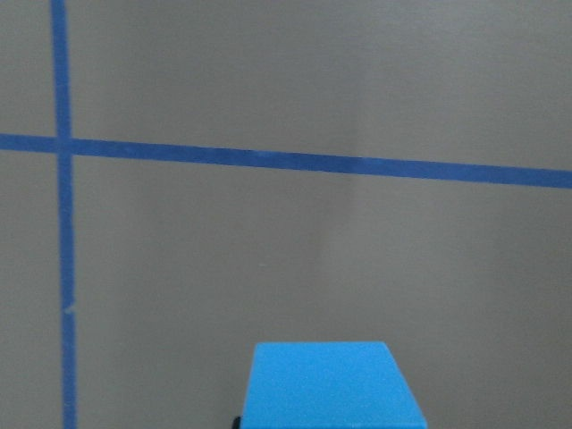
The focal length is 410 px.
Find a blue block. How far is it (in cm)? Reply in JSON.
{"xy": [305, 384], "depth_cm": 12.3}
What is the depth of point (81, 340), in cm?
27.2
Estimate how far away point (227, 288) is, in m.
0.26
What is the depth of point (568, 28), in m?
0.23
